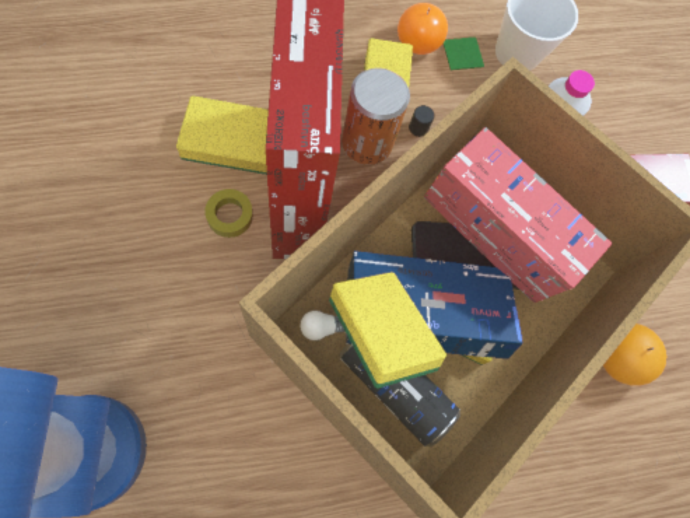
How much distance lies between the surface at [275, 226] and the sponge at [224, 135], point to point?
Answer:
17.7 centimeters
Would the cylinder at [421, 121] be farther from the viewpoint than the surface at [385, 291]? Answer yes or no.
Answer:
Yes
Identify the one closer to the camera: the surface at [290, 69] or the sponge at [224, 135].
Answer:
The surface at [290, 69]
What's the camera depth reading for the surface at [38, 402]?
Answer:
33.2 centimeters
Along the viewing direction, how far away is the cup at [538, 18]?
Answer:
81.1 centimeters
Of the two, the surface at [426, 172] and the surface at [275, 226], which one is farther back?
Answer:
The surface at [426, 172]
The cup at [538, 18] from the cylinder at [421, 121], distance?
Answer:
23.6 centimeters
